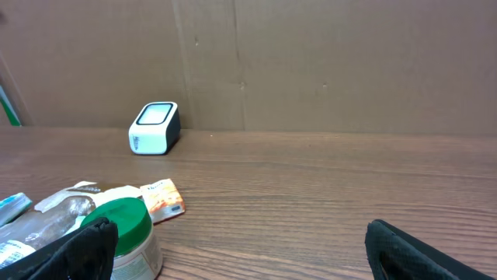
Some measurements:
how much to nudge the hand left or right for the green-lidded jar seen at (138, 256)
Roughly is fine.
left by 0.11 m

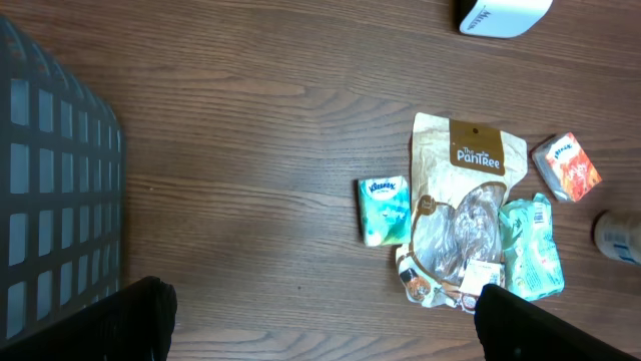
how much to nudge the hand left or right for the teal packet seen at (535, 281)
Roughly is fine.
right by 0.26 m

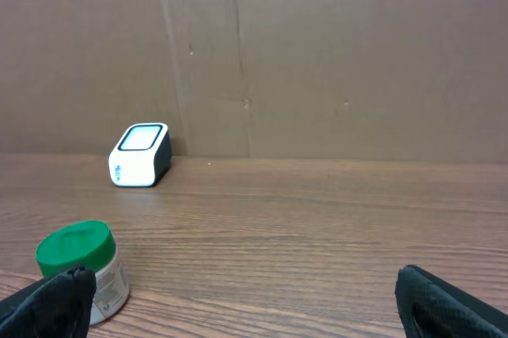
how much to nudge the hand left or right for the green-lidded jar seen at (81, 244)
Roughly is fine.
left by 0.16 m

